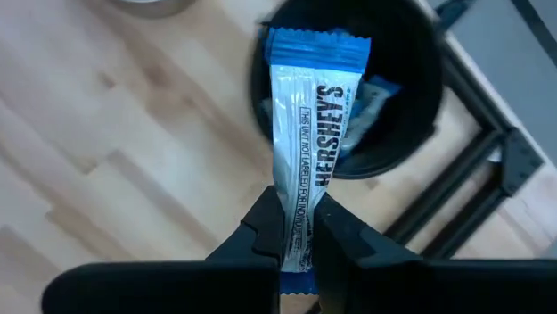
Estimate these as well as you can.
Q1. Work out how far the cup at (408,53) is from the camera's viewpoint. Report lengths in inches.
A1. 9.8 inches

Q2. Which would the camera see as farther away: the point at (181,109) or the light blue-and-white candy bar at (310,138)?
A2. the point at (181,109)

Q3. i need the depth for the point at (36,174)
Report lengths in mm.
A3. 284 millimeters

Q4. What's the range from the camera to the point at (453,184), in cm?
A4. 34.4 centimeters

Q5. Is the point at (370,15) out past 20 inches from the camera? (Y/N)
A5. N

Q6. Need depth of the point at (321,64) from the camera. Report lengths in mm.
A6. 87 millimeters

